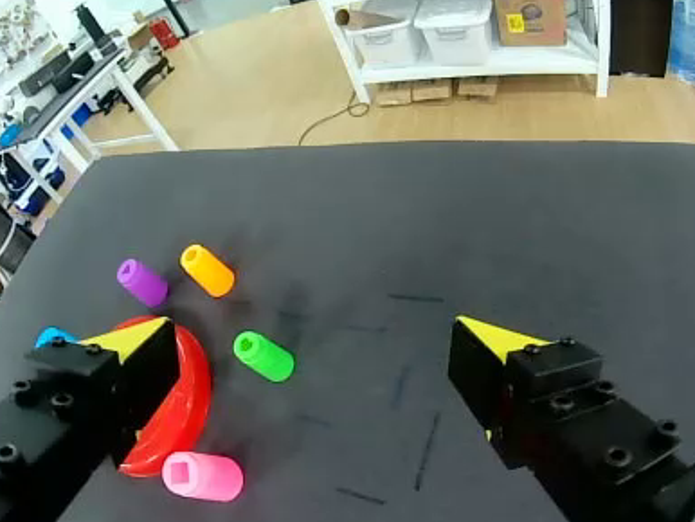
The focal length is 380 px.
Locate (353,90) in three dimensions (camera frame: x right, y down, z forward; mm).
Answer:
(38, -848, 1775)

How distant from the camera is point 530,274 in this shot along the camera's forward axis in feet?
0.911

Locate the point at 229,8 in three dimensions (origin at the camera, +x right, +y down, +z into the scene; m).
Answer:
(-1.210, -2.561, 3.142)

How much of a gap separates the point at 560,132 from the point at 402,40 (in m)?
0.720

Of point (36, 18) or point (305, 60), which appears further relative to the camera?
point (36, 18)

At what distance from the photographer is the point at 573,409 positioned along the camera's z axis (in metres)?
0.063

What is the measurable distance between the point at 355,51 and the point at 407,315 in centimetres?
150.7

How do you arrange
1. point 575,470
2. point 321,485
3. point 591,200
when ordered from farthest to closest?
point 591,200 → point 321,485 → point 575,470

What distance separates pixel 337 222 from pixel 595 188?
0.251m

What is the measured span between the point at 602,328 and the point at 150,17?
4793 mm

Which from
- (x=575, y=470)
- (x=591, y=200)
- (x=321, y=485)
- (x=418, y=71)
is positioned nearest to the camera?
(x=575, y=470)

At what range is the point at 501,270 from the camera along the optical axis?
0.289 m

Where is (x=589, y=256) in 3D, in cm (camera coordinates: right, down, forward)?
(19.5, 0.5, 26.3)

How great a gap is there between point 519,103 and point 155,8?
4009mm

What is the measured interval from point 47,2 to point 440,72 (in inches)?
164.99

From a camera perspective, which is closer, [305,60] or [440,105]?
[440,105]

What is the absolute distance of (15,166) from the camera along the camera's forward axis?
84.80 inches

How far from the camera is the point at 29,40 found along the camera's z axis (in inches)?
91.73

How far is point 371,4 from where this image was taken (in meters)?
1.379

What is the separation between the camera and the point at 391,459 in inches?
9.52

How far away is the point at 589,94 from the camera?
3.916ft

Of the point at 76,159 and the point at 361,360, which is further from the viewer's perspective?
the point at 76,159

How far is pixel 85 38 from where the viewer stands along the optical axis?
2.817m
